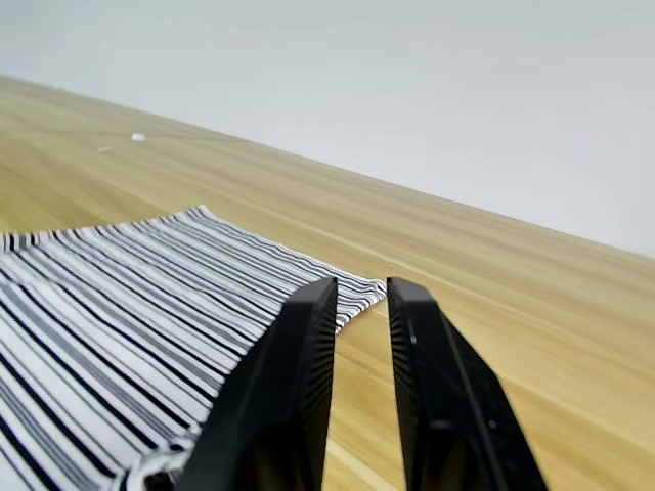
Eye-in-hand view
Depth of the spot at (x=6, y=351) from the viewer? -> about 7.1in
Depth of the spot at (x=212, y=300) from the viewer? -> about 10.0in
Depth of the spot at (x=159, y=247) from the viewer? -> about 12.3in
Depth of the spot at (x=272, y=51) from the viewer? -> about 24.9in
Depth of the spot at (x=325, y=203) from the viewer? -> about 20.1in
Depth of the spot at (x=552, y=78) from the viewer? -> about 18.6in
